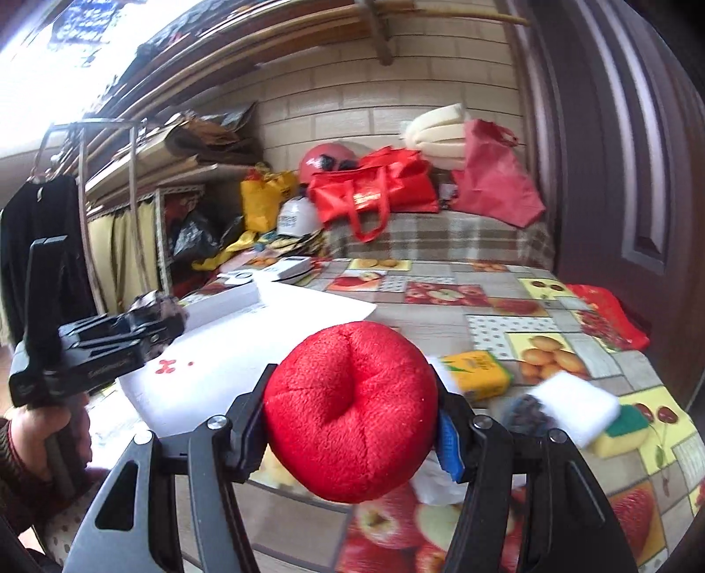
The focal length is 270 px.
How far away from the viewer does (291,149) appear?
1125mm

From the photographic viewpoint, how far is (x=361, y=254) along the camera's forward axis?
2.846 ft

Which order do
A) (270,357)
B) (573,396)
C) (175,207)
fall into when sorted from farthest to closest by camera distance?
(175,207) > (270,357) > (573,396)

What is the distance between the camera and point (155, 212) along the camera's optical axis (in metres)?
0.921

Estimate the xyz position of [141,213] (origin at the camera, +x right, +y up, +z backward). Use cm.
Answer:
(-96.2, 39.4, -93.5)

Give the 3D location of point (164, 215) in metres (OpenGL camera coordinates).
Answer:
(-0.814, 0.365, -0.949)

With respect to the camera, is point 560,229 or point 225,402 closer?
point 225,402

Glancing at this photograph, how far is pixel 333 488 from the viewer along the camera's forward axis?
0.223 ft

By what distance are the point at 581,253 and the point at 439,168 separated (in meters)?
0.577

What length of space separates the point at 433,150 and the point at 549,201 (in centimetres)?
42.8

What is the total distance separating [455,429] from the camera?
0.071 m

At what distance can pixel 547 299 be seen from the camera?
0.426m

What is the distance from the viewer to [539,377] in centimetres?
24.6

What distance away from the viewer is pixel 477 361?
0.251 metres

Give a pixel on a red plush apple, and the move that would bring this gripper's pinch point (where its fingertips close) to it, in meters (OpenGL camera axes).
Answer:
(350, 410), offset (-0.001, 0.002, 0.050)

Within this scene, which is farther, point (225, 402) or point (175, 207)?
point (175, 207)

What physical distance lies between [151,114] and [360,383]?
2.082 metres

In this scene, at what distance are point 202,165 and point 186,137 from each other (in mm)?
135
